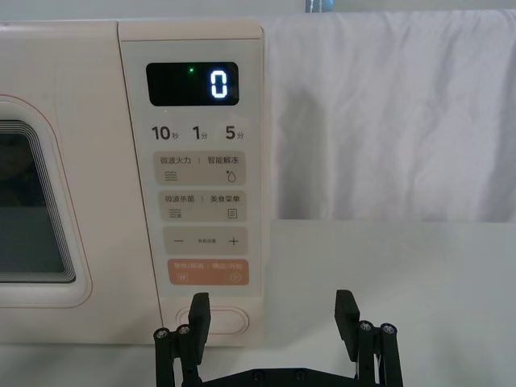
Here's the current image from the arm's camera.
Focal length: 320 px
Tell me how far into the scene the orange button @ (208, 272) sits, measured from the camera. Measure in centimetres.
23.2 cm
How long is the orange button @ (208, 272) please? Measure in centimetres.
5.8 cm
